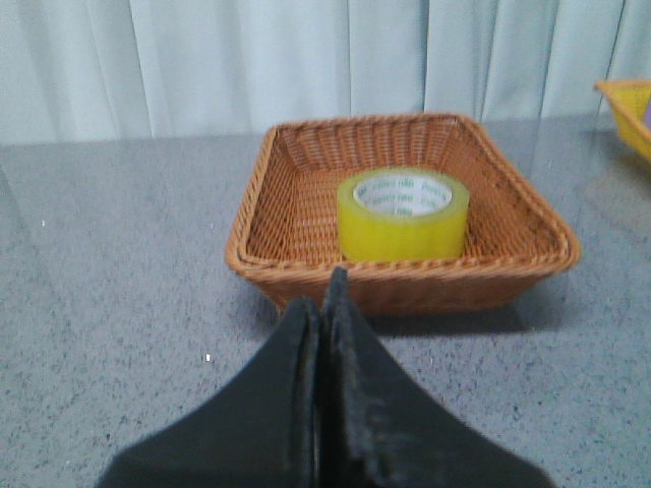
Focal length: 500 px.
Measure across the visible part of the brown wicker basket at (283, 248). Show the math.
Physical span ≈ 24.0 cm
Opposite edges: (234, 222), (550, 208)
Span in pixels = √((550 − 234)² + (222 − 208)²) = 316 px
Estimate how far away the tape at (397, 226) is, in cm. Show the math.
Physical span ≈ 10.2 cm
Opposite edges: (338, 214), (466, 214)
Span in pixels = 466 − 338 = 128 px
Depth = focal length × physical span / span in pixels = 500 × 10.2 / 128 = 39.8 cm
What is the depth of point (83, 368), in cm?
34.6
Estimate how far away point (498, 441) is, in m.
0.29
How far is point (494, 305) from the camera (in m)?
0.37
